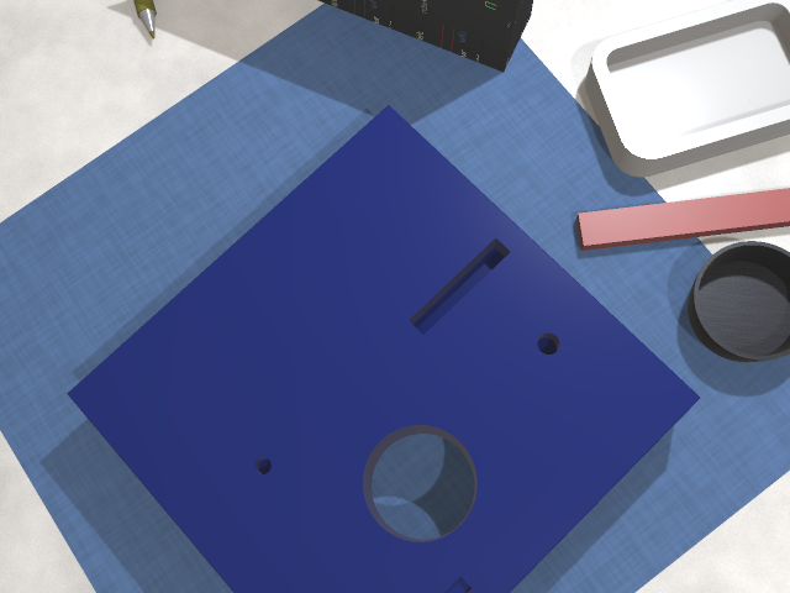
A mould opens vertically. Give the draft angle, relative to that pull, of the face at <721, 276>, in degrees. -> 90
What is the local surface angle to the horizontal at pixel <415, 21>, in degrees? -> 78
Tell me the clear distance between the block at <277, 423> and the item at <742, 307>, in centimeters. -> 3.0
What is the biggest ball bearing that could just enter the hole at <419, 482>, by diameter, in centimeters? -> 4.9
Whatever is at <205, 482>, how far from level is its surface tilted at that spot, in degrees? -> 0
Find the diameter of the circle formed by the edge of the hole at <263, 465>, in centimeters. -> 0.7
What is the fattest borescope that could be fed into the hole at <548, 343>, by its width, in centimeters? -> 1.0
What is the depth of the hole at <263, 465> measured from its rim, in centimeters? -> 0.8
